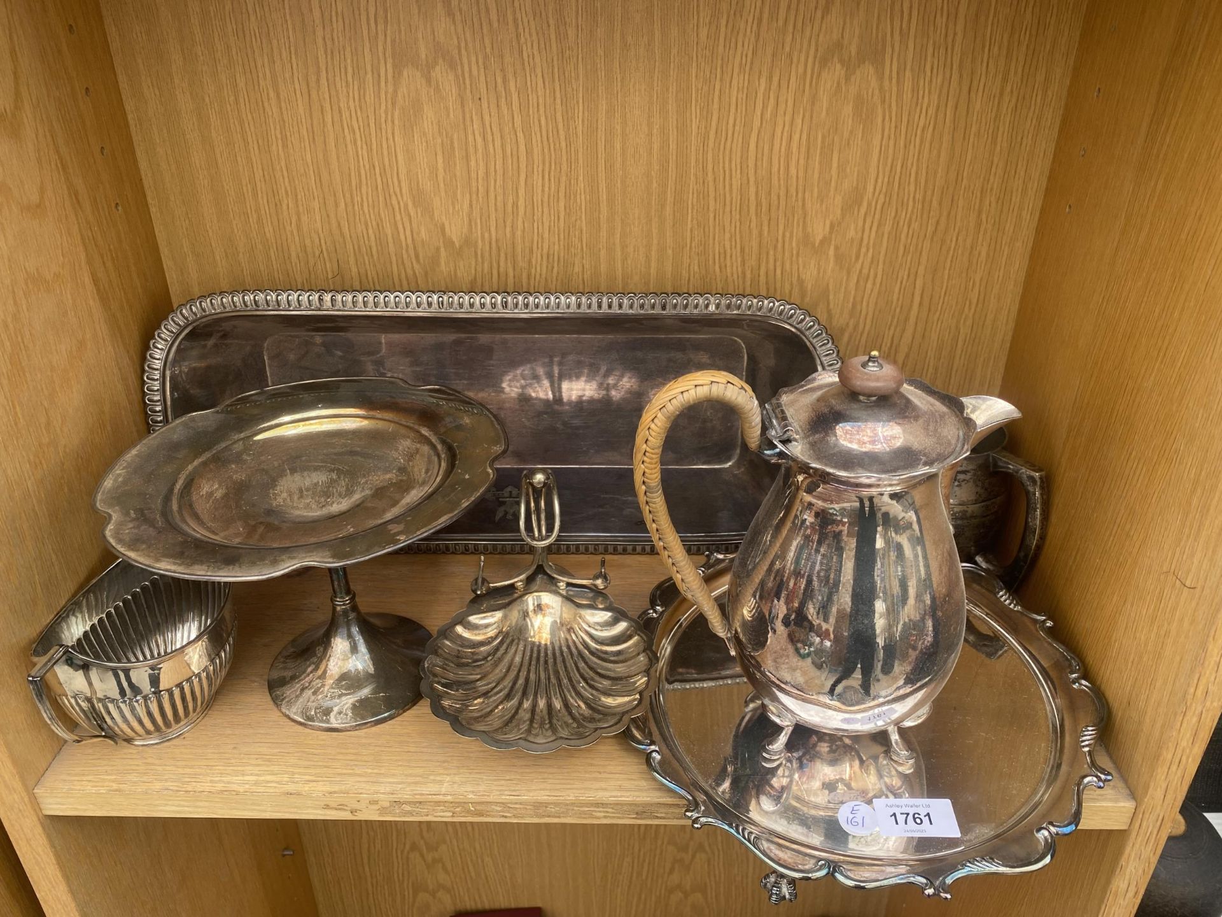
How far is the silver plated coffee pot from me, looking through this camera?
67.4 centimetres
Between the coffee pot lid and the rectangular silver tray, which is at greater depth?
the rectangular silver tray
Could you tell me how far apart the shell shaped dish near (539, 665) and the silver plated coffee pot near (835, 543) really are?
20.6 centimetres
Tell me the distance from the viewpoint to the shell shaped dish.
78.8 centimetres
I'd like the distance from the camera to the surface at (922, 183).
84.8 centimetres
